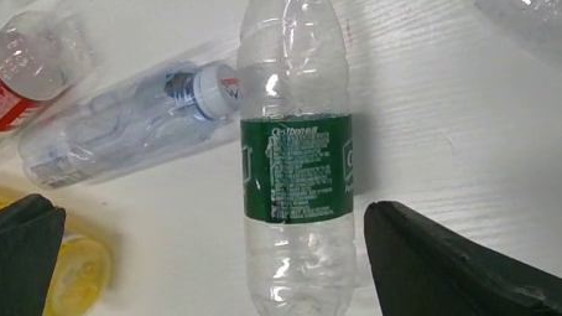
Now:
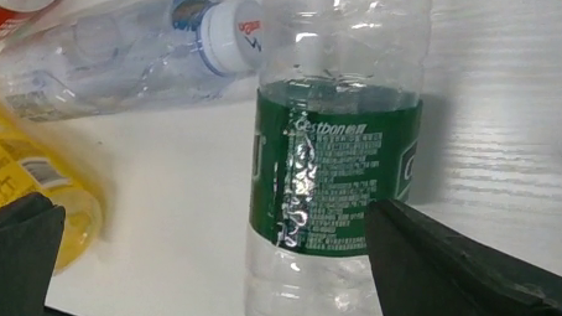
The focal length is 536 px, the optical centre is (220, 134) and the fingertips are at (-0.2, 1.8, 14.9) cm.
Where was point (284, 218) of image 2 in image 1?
[272, 201]
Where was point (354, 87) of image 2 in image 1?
[306, 106]
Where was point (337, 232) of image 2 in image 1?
[309, 203]
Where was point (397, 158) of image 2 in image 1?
[341, 149]
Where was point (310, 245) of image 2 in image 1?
[293, 216]
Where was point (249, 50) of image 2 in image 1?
[229, 98]
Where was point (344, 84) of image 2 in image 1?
[300, 109]
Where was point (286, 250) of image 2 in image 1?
[277, 224]
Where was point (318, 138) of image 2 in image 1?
[288, 138]
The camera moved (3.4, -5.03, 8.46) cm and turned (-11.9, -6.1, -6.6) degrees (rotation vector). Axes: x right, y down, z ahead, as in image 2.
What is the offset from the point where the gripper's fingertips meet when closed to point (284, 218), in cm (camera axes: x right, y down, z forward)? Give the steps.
In image 1: (272, 201)
Lens distortion: small
With the camera's turn undone = (272, 201) rotated by (11.9, 6.1, 6.6) degrees = (328, 98)
Shift in y = 98 - 218 = -120 px
Pixels from centre = 98 - 134 = -36 px
Depth = (focal length * move down - pixels from centre * move ahead) / shift = (536 * (-5.03) - (-36) * 8.46) / (-120) = (-2696.08 - (-304.56)) / (-120) = -2391.52 / (-120) = 19.9 cm
Right of the camera = (x - centre x) * depth / focal length = (284 - 220) * 19.9 / 536 = 2.4 cm
Down from the camera = (y - centre y) * depth / focal length = (218 - 134) * 19.9 / 536 = 3.1 cm
Offset = (right, down, depth) - fingertips = (2.4, 3.1, 19.9) - (-0.2, 1.8, 14.9) = (2.6, 1.3, 5.0) cm
Would the fingertips close on that exact spot? no
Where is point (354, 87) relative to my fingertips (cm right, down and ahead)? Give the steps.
In image 1: (306, 106)
Lens distortion: small
With the camera's turn undone = (306, 106) rotated by (11.9, 6.1, 6.6) degrees = (379, 4)
Shift in y = 4 - 87 = -83 px
Pixels from centre = 4 - 134 = -130 px
Depth = (focal length * move down - pixels from centre * move ahead) / shift = (536 * (-5.03) - (-130) * 8.46) / (-83) = (-2696.08 - (-1099.8)) / (-83) = -1596.28 / (-83) = 19.2 cm
Right of the camera = (x - centre x) * depth / focal length = (354 - 220) * 19.2 / 536 = 4.8 cm
Down from the camera = (y - centre y) * depth / focal length = (87 - 134) * 19.2 / 536 = -1.7 cm
Offset = (right, down, depth) - fingertips = (4.8, -1.7, 19.2) - (-0.2, 1.8, 14.9) = (5.0, -3.5, 4.3) cm
Would the fingertips close on that exact spot? no
